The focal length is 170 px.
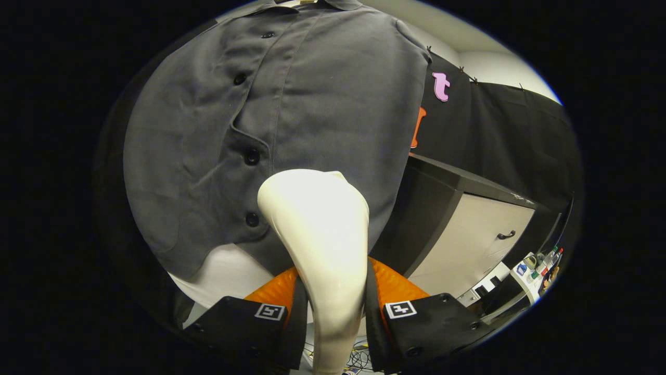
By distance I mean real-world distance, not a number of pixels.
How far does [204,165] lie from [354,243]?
0.17m

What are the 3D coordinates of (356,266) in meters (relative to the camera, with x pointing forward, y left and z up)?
(0.106, -0.013, -0.057)

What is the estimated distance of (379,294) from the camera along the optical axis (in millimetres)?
84

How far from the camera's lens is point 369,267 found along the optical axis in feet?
0.39

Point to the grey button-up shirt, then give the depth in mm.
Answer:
(291, 120), 161 mm

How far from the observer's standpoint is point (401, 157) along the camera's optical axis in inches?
7.31

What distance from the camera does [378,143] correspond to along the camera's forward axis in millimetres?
188

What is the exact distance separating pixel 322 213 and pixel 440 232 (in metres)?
0.14

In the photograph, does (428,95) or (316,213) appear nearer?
(316,213)

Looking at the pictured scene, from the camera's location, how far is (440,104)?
0.88 meters

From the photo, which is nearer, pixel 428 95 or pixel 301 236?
pixel 301 236

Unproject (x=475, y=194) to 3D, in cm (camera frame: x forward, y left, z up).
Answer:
(15.2, -16.2, 0.0)

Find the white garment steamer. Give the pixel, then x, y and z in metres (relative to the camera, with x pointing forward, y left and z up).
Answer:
[320, 234], at (0.108, 0.011, -0.030)

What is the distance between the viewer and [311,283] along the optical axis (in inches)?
3.82

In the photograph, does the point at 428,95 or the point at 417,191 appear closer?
the point at 417,191

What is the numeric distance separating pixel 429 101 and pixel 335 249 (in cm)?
122.5

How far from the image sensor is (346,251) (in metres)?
0.11

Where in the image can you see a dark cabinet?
[468, 229]

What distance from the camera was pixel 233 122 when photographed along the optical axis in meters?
0.14

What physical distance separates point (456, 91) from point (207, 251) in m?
1.64
